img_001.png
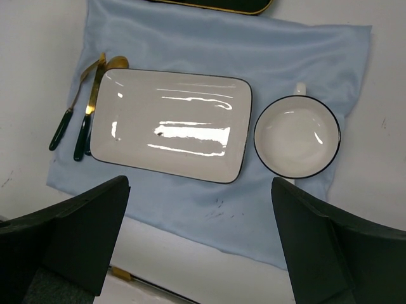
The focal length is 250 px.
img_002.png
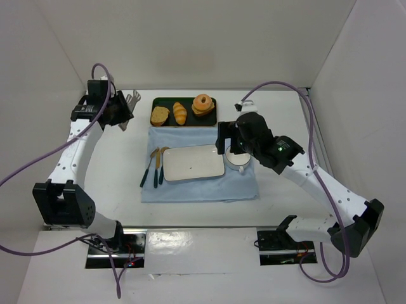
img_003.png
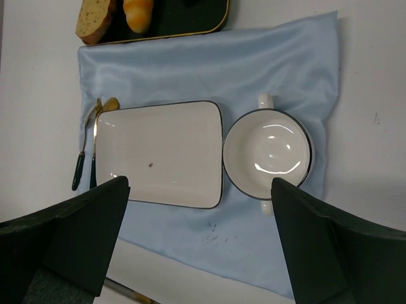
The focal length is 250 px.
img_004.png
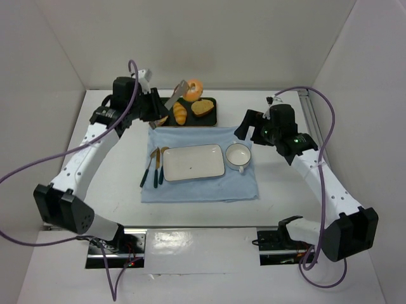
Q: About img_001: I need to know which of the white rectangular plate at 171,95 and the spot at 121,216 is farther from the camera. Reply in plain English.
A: Looks like the white rectangular plate at 171,95.
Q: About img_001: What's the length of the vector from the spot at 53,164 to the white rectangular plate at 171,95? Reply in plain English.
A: Somewhere around 25.6cm.
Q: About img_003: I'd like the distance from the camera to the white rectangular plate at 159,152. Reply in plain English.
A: 40.3cm or so.
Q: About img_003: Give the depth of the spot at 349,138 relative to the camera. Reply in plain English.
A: Somewhere near 29.5cm.
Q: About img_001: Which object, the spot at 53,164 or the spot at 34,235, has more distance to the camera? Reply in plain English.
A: Farther: the spot at 53,164
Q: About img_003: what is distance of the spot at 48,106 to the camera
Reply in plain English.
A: Roughly 56.7cm.
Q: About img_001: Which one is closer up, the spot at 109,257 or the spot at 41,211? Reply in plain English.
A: That's the spot at 41,211.
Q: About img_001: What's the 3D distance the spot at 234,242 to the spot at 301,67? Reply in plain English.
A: Somewhere around 27.2cm.
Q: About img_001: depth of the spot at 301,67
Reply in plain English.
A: About 35.4cm.
